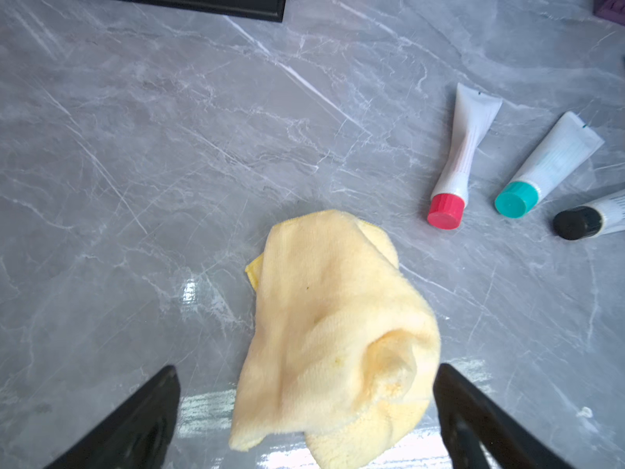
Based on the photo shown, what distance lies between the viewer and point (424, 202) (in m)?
0.26

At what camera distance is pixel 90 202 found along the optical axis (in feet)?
0.79

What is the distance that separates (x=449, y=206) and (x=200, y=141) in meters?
0.24

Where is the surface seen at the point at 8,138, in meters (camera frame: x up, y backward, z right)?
(0.088, -0.253, -0.299)

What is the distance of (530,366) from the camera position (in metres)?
0.23

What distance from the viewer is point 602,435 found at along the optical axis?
0.22 m

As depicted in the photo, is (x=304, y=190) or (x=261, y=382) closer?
(x=261, y=382)

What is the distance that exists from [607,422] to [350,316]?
243 mm

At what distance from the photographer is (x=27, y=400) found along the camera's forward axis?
197mm

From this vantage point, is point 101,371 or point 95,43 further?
point 95,43

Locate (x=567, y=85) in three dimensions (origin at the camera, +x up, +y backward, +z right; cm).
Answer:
(17.1, -32.0, 31.3)

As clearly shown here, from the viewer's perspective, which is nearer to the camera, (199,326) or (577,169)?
(199,326)

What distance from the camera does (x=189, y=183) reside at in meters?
0.25

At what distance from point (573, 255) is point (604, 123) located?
172mm

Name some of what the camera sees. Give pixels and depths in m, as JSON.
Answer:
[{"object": "crumpled pale-yellow cloth", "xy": [331, 325], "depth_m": 0.176}]

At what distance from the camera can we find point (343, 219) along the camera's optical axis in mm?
206

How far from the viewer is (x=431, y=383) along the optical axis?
184 mm

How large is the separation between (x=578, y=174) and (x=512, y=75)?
0.437 ft
